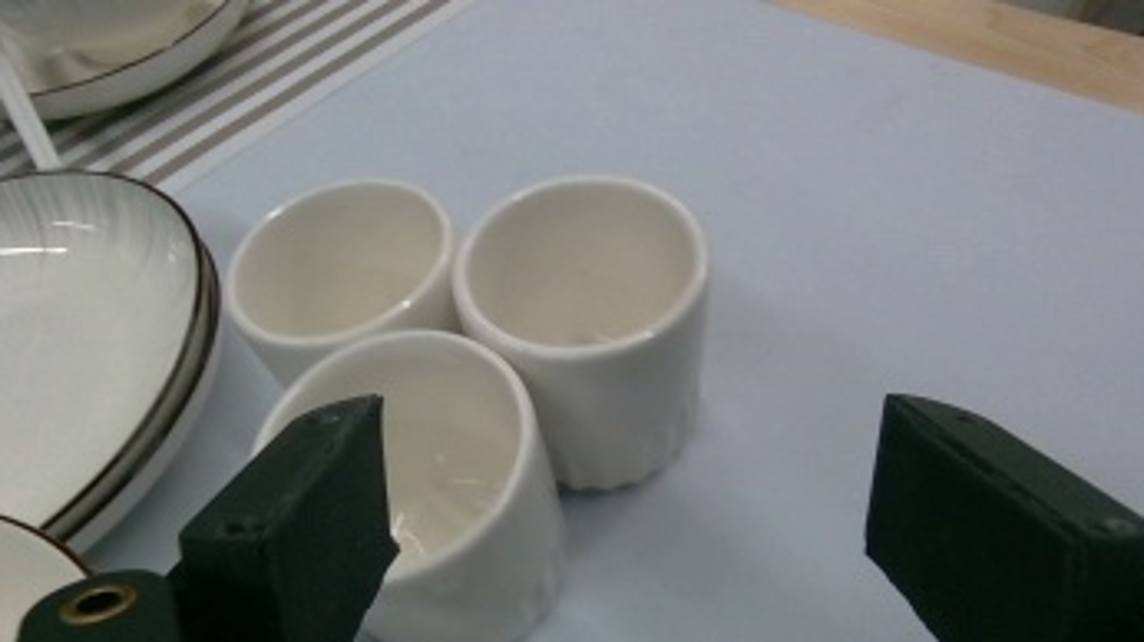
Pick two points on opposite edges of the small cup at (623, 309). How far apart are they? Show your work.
Physical size ≈ 5.1 cm
Opposite edges: (522, 372), (705, 259)
Apparent size = √((705 − 522)² + (372 − 259)²) = 215 px
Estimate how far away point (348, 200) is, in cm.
20.8
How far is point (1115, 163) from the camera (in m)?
0.268
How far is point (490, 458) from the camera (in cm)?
19.5
